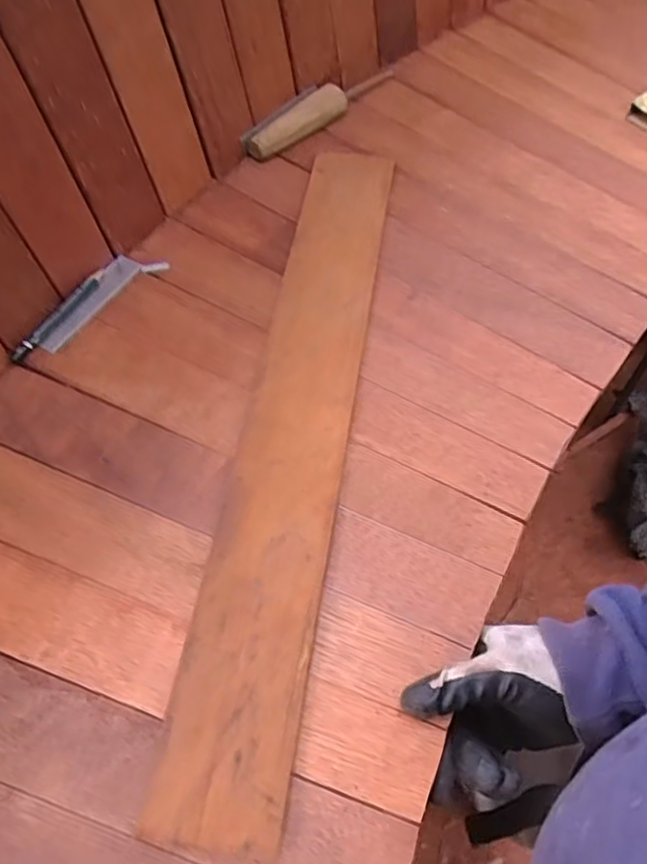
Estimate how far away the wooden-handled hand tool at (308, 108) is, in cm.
67.0
